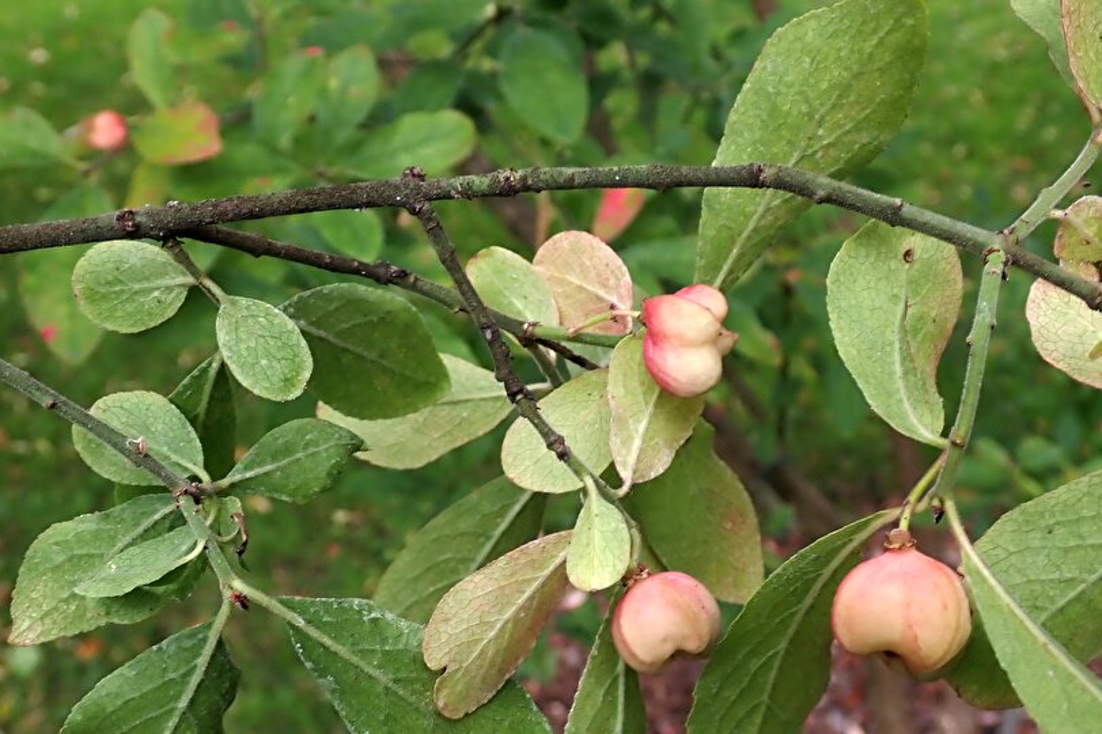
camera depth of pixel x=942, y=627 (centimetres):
17.7
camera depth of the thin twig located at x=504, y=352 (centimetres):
18.7
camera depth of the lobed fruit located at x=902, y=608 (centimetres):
17.6
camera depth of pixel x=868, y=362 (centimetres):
18.8
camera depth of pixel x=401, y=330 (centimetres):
19.8
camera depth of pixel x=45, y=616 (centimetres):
18.7
